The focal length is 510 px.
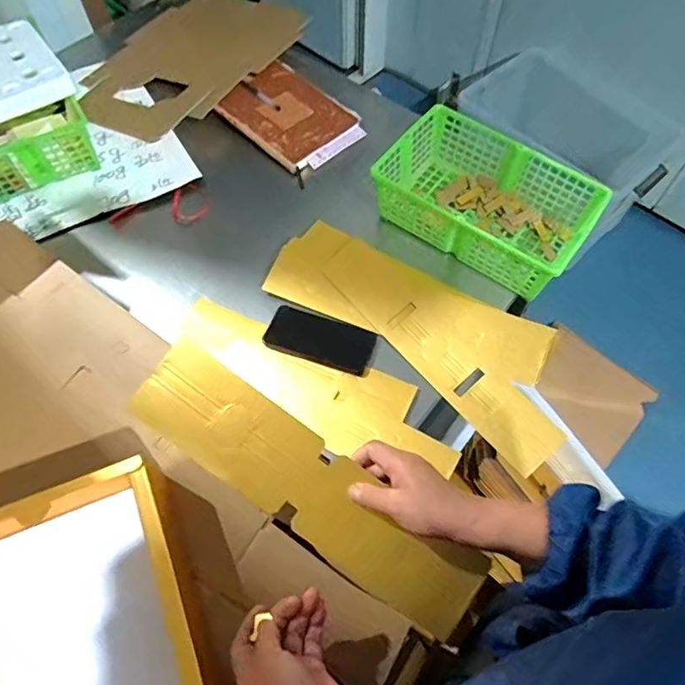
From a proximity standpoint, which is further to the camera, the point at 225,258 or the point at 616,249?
the point at 616,249

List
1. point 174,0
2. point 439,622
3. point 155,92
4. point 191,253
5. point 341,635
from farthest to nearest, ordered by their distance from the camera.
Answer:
point 174,0
point 155,92
point 191,253
point 341,635
point 439,622

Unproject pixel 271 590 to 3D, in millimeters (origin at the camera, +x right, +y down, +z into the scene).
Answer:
(-72, 253, 515)

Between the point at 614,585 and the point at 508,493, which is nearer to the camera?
the point at 614,585

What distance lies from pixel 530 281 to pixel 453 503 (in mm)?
448

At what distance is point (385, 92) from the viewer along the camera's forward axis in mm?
2048

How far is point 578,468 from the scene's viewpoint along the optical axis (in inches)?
44.65

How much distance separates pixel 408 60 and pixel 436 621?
6.500 feet

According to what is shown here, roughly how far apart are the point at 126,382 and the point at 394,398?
0.345m

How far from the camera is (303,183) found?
3.068ft

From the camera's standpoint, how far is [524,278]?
2.515ft

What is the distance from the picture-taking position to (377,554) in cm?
46.1

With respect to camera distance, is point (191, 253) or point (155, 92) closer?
point (191, 253)

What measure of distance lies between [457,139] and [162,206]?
51.9 cm

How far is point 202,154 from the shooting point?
37.00 inches

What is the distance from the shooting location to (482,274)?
821 millimetres

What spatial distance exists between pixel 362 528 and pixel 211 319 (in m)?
0.423

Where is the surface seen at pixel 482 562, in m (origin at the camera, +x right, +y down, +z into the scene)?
(0.132, 0.208, 0.465)

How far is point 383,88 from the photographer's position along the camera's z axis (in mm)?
2056

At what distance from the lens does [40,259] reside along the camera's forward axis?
73.4cm

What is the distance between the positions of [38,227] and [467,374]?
73.2 centimetres

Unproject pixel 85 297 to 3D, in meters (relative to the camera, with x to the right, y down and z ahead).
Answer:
(-0.344, -0.059, 0.714)

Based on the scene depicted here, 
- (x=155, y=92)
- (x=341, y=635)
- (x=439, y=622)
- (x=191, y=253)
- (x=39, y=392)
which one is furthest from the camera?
(x=155, y=92)
